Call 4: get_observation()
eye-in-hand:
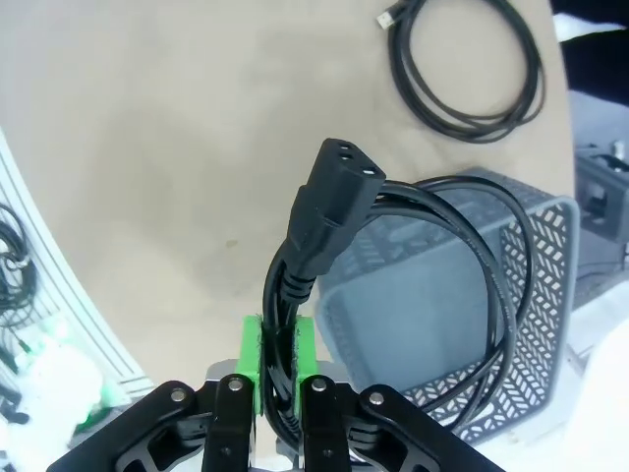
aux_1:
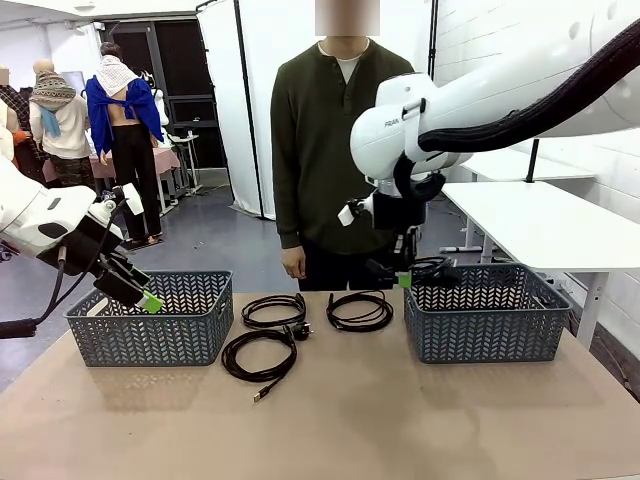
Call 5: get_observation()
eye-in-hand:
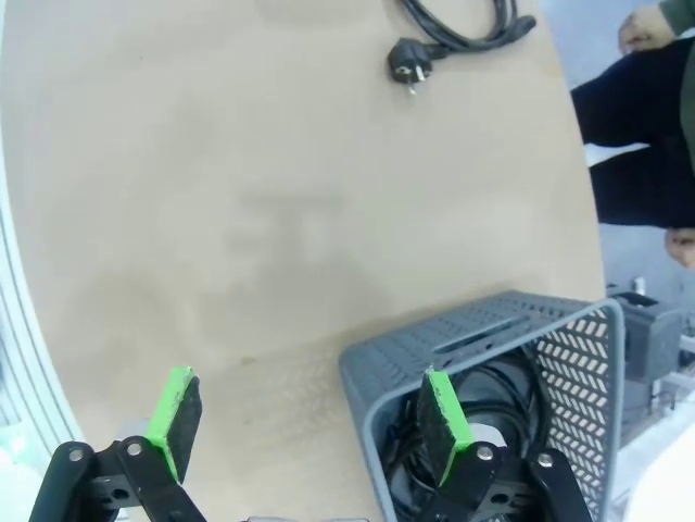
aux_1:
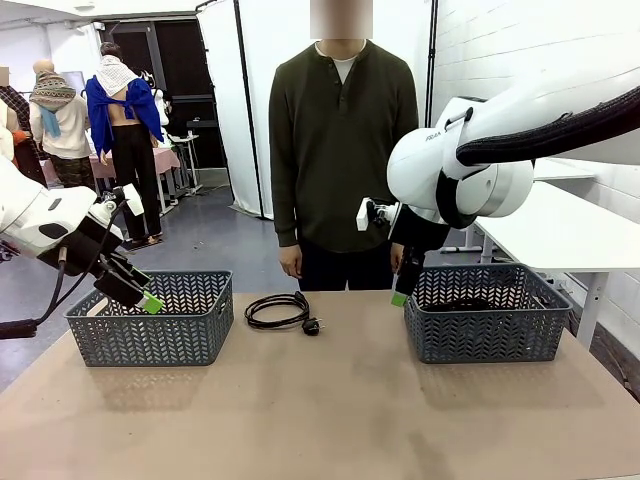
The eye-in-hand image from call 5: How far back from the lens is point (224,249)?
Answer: 315 mm, roughly.
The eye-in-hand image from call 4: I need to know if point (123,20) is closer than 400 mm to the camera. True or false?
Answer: true
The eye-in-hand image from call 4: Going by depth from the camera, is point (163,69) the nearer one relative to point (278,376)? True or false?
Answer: false
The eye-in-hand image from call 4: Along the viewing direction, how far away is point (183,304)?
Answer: Around 369 mm.
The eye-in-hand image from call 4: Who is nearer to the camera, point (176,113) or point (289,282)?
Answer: Closer: point (289,282)
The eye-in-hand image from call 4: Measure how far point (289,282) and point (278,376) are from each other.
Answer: It comes to 40 mm.
